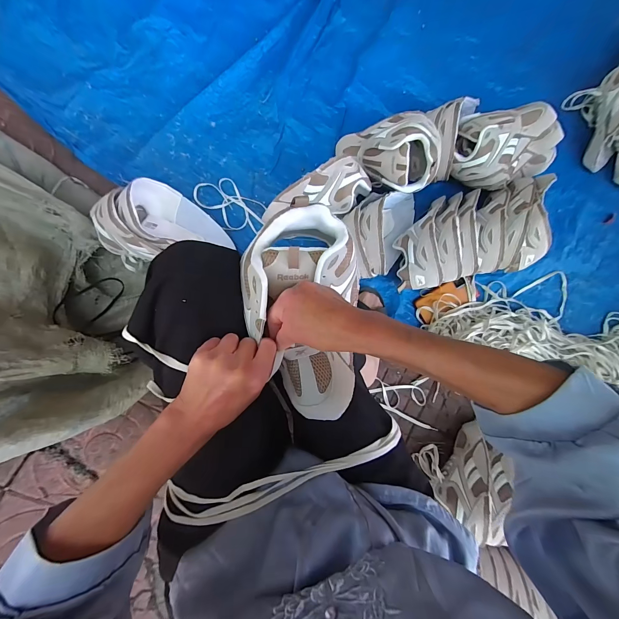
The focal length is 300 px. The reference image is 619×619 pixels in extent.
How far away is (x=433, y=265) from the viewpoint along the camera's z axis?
631 millimetres

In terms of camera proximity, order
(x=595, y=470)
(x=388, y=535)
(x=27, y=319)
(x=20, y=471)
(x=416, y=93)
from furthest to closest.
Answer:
1. (x=416, y=93)
2. (x=20, y=471)
3. (x=27, y=319)
4. (x=388, y=535)
5. (x=595, y=470)

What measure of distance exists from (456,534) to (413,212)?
0.67 meters

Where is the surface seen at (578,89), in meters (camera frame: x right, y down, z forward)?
(0.695, -0.570, 0.770)

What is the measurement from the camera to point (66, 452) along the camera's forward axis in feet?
2.12

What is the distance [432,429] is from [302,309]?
63.6 cm

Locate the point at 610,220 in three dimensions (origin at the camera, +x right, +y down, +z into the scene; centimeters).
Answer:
(80.1, -23.7, 79.3)

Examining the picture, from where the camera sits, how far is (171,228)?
687 mm

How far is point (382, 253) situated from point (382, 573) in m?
0.52

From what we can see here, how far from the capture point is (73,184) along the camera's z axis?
0.66 metres

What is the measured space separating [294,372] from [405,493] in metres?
0.19

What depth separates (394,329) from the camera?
0.26 m

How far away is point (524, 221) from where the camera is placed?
24.23 inches

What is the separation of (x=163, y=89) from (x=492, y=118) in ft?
2.54

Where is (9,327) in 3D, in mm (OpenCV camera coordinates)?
(-470, 29, 467)

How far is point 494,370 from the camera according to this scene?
0.737ft

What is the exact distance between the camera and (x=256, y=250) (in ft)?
1.07

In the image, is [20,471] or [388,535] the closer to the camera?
[388,535]

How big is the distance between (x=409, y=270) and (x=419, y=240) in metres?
0.07

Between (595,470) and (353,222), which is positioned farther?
(353,222)

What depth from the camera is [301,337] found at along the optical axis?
0.27 m

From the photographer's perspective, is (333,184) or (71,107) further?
(71,107)

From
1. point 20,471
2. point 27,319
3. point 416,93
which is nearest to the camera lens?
point 27,319
